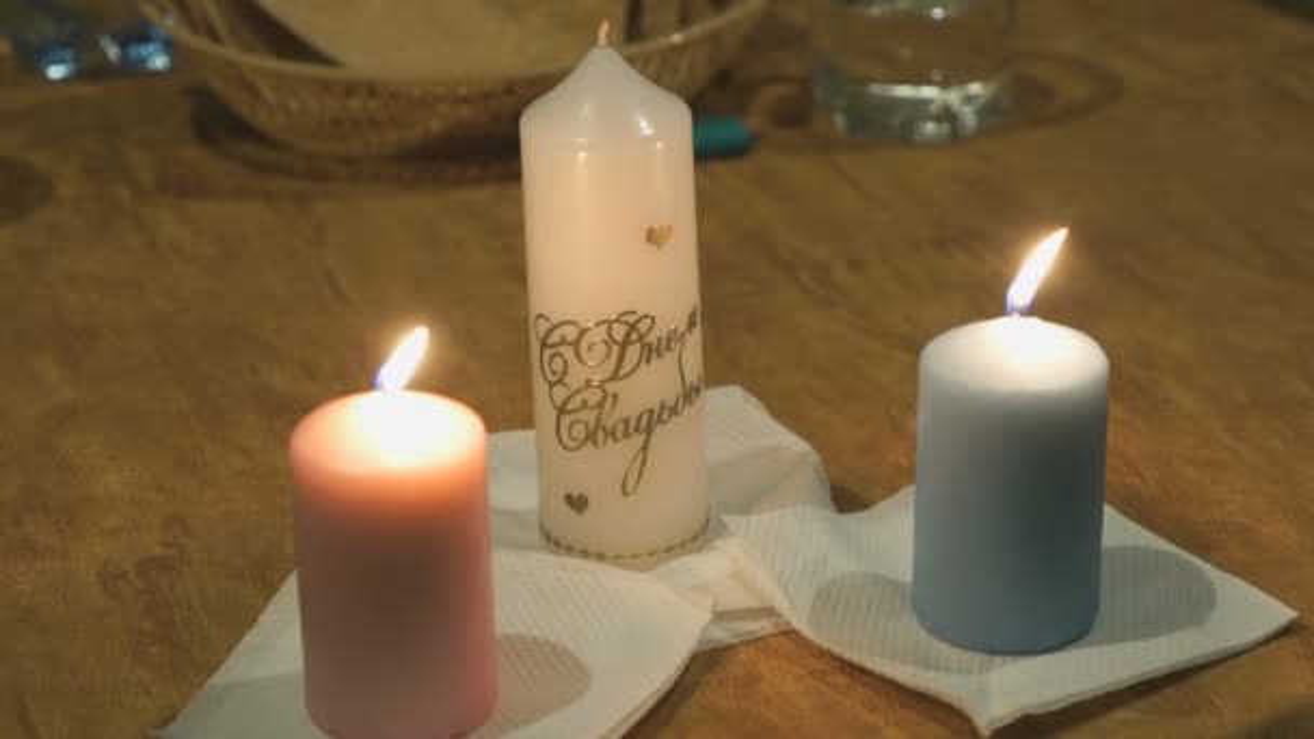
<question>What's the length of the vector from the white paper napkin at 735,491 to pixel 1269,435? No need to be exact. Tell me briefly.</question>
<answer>About 188 millimeters, straight-line.</answer>
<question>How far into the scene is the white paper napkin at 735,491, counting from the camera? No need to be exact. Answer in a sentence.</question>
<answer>It's 997 millimeters away.</answer>
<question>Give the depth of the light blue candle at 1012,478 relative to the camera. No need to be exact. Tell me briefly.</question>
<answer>Roughly 879 millimeters from the viewpoint.</answer>
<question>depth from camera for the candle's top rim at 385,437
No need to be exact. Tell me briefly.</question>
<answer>Close to 845 millimeters.</answer>
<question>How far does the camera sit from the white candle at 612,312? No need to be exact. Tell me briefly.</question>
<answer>926 millimeters or so.</answer>
